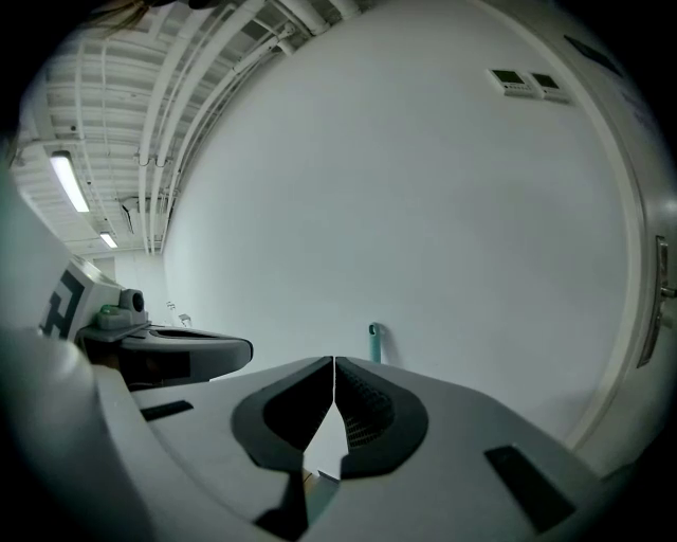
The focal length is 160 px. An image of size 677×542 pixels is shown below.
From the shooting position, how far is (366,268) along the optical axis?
0.32 metres

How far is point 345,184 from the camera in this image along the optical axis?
326 mm

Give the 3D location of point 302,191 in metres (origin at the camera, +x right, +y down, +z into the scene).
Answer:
(-0.095, -0.213, 0.385)

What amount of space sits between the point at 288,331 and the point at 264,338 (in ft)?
0.48

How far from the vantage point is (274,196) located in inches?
17.25

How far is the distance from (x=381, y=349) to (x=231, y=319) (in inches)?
27.09

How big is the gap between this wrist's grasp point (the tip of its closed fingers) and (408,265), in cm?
23.1

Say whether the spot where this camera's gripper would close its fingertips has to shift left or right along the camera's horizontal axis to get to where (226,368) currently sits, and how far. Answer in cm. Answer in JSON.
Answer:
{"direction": "left", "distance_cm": 7.7}

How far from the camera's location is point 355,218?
32.3cm

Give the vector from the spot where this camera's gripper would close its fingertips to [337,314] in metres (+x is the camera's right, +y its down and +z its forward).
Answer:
(0.006, 0.045, 0.256)

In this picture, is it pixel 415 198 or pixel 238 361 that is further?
pixel 415 198

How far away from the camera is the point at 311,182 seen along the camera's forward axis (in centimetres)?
36.9

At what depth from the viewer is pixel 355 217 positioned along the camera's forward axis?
1.058ft

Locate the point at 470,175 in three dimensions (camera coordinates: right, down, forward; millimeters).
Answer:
(231, -171, 207)

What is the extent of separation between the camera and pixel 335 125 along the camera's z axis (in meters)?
0.32

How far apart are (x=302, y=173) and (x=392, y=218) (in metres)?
0.28

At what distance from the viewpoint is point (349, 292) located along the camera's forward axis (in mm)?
345

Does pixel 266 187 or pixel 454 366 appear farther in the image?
pixel 266 187

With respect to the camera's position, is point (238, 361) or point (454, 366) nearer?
point (238, 361)

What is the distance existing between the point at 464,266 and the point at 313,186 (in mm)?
370

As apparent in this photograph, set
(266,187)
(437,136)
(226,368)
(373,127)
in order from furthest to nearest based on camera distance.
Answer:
(266,187) → (373,127) → (437,136) → (226,368)

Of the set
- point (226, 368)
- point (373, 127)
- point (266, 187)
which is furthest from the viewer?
point (266, 187)

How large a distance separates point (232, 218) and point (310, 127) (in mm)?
464

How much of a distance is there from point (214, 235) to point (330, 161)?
717 millimetres

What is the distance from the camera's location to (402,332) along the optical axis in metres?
0.29

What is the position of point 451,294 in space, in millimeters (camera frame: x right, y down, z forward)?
(199, 39, 247)

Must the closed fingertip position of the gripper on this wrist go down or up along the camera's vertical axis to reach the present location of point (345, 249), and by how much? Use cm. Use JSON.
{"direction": "up", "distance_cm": 10.3}
